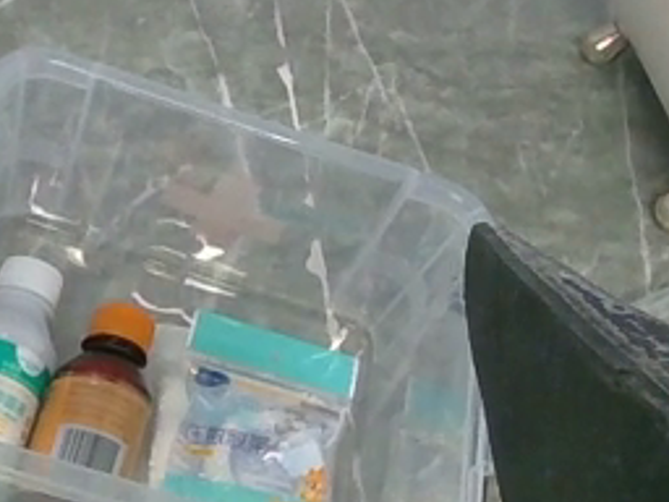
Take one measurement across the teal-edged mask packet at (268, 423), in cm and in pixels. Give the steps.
True size ~ 6.6 cm
Endpoints: (186, 408), (335, 436)
Size in pixels = sqrt((335 - 186)**2 + (436 - 408)**2) = 152 px
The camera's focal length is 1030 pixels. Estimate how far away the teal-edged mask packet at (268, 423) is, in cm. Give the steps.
Depth = focal length * true size / size in pixels = 1030 * 6.6 / 152 = 44.7 cm
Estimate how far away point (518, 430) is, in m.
0.124
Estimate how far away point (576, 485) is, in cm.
10.3
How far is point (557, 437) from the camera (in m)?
0.109
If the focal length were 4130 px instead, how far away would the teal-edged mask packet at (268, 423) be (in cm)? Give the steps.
Depth = focal length * true size / size in pixels = 4130 * 6.6 / 152 = 179.3 cm
